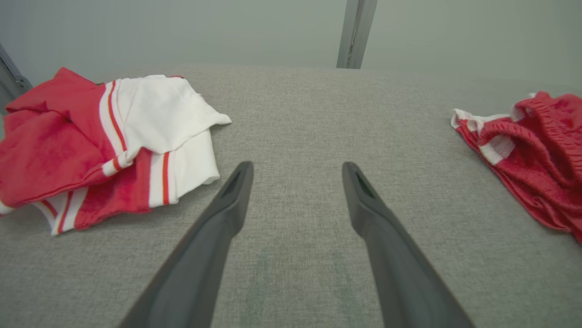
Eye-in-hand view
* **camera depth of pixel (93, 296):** 12.4 cm
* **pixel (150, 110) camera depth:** 20.2 cm
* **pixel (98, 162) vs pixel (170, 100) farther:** Pixel (170, 100)
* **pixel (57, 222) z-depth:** 14.4 cm
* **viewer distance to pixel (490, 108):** 29.0 cm
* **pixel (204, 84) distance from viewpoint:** 30.6 cm
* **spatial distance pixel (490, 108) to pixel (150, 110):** 41.1 cm
